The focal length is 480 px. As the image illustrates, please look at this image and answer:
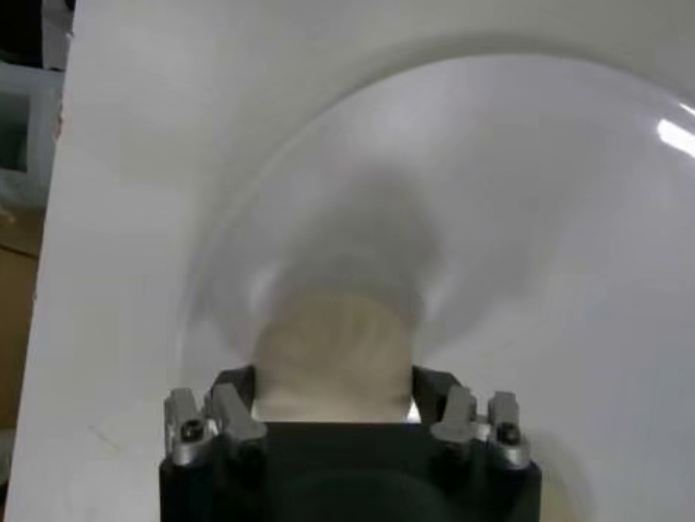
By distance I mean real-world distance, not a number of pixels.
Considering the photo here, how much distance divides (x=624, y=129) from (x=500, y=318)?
108mm

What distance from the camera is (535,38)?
0.26 metres

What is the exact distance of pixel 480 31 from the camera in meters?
0.26

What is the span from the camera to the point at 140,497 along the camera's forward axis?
0.24 m

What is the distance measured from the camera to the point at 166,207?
24.6 centimetres

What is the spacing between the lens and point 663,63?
259mm

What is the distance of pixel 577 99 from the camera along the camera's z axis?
0.771 ft

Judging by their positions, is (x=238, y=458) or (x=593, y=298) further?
(x=593, y=298)

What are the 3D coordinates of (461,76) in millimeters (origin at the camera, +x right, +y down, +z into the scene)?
(53, -87, 230)

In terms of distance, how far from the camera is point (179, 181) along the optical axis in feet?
0.81

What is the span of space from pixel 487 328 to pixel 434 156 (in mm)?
92

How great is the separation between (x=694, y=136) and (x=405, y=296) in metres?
0.15

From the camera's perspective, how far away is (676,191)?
24.5 centimetres

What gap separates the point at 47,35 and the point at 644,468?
2.921 ft

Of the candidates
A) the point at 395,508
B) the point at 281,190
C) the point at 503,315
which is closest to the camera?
the point at 395,508

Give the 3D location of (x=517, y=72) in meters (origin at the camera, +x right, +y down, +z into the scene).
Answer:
(0.080, -0.089, 0.231)

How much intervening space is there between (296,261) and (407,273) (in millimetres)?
57

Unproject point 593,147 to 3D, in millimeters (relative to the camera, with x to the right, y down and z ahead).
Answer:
(120, -55, 242)

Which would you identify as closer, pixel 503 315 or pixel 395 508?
pixel 395 508

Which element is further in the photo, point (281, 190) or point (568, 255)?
point (568, 255)

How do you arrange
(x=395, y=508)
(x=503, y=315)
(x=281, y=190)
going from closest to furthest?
(x=395, y=508), (x=281, y=190), (x=503, y=315)

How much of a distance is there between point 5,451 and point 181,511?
105.2 centimetres

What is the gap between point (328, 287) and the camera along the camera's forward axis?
245 millimetres
